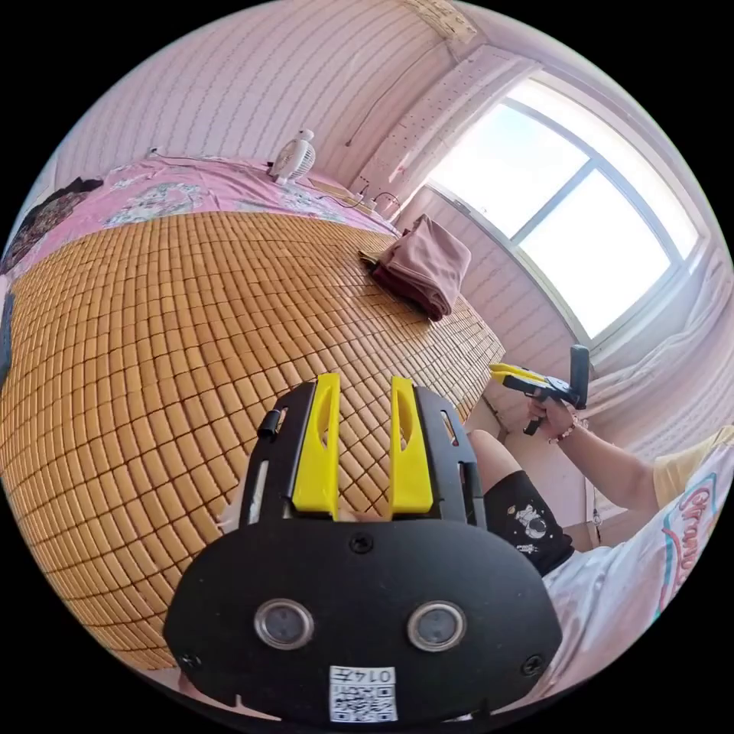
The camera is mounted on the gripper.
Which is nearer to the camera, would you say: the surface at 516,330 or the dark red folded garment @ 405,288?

I'd say the dark red folded garment @ 405,288.

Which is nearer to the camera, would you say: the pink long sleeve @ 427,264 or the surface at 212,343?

I'd say the surface at 212,343.

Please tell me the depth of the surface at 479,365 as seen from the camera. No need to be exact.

That's 67 cm.

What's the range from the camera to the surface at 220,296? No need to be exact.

Depth: 31 cm.

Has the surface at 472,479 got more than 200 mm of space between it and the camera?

no

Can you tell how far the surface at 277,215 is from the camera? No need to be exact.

I'd say 55 cm.

